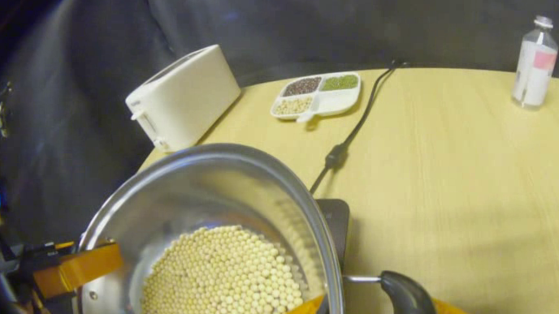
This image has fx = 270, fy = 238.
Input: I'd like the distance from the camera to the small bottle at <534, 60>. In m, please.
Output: Estimated at 0.232 m.
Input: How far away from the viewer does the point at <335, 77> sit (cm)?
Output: Approximately 51.3 cm.
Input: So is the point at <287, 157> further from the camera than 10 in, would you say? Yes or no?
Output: Yes
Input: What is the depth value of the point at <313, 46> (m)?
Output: Roughly 0.560 m from the viewpoint.
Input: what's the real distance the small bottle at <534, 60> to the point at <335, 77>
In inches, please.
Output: About 14.8 in.
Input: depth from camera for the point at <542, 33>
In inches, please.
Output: Roughly 8.0 in from the viewpoint.
